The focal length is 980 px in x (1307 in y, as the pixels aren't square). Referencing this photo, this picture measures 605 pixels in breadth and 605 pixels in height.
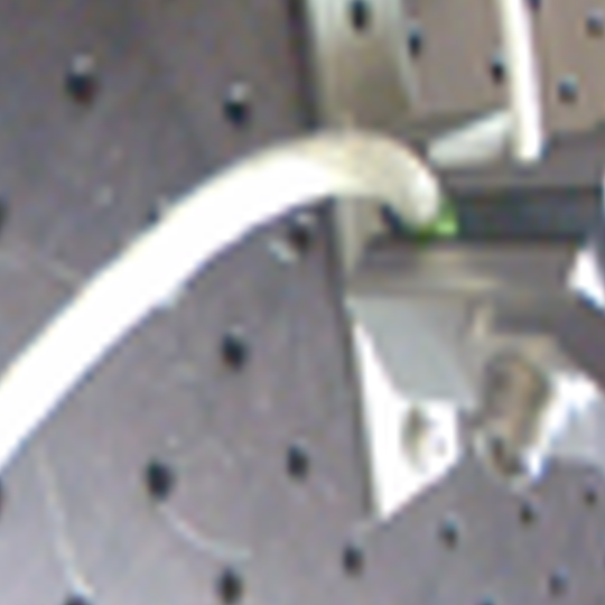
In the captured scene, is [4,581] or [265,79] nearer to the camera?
[4,581]

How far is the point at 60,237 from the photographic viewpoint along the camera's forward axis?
157 mm

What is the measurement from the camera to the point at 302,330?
0.20 meters

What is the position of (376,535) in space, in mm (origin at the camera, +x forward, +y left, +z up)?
(213, -17, -38)

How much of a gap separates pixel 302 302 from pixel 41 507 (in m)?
0.06

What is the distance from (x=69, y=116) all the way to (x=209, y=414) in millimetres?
49

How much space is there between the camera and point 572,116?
269 mm

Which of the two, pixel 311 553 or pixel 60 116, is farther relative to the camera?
pixel 311 553

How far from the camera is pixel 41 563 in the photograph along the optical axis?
0.510 feet

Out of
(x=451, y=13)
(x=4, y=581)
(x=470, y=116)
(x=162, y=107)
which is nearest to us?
(x=4, y=581)

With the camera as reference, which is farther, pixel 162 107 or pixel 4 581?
pixel 162 107

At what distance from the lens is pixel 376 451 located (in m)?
0.21

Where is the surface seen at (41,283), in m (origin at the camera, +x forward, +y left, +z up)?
(0.155, 0.042, 0.002)

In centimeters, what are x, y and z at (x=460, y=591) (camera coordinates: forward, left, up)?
(23.4, -3.9, -5.3)

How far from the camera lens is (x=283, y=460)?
0.19m

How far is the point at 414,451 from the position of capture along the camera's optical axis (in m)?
0.21

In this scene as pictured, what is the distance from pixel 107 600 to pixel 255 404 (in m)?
0.04

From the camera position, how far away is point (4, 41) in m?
0.15

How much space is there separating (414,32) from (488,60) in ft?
0.09

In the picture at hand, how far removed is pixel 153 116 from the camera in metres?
0.17

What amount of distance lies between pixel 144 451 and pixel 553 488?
5.38 inches

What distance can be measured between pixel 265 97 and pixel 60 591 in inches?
3.16

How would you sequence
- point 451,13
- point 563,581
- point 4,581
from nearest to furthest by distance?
point 4,581 → point 451,13 → point 563,581
